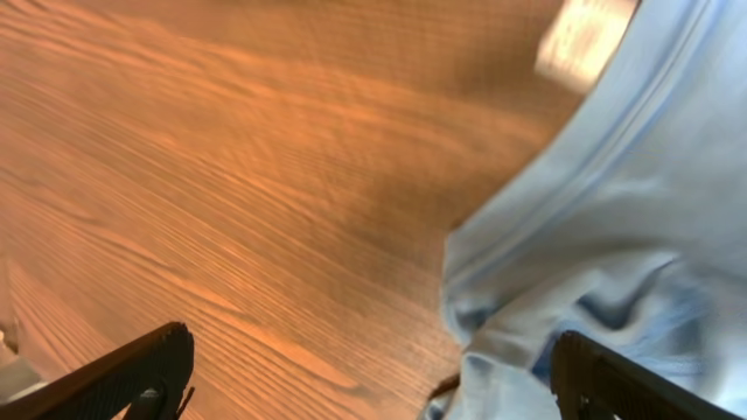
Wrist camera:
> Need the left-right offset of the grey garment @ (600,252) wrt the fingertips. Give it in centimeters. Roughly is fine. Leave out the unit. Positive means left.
-9
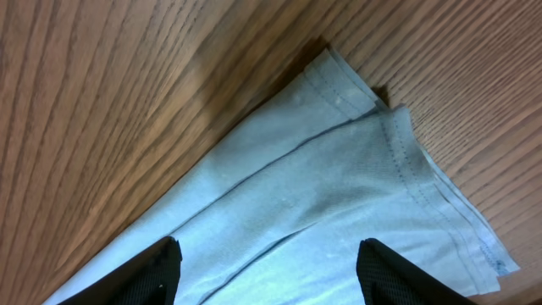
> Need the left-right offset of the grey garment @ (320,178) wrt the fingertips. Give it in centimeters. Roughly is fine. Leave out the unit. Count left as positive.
-3
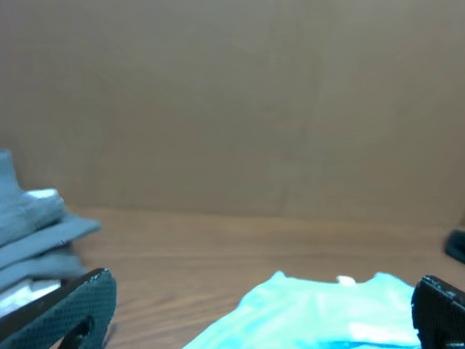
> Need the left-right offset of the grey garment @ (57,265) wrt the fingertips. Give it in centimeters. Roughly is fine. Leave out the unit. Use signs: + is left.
24
